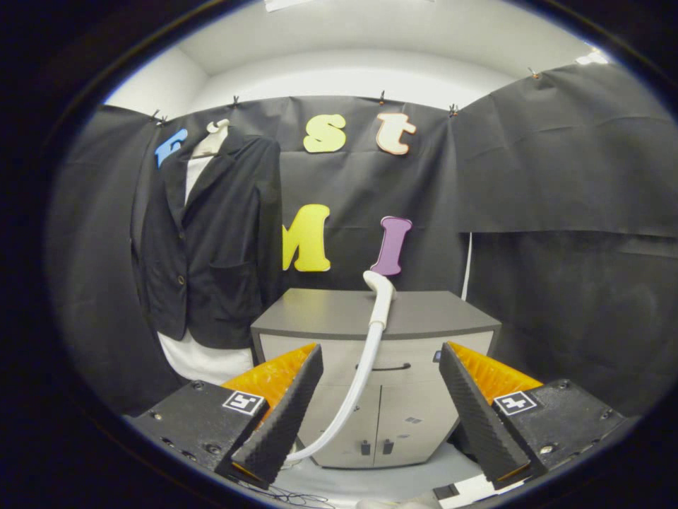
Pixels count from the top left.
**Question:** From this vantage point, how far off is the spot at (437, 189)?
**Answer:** 0.940 m, roughly.

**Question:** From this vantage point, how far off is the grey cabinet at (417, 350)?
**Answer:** 0.406 m, roughly.

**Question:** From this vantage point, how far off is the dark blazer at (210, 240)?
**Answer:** 0.486 m, roughly.

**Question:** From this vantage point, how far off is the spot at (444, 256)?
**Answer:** 0.950 m, roughly.

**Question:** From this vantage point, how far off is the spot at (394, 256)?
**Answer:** 1.037 m, roughly.

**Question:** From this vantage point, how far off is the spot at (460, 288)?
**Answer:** 0.922 m, roughly.

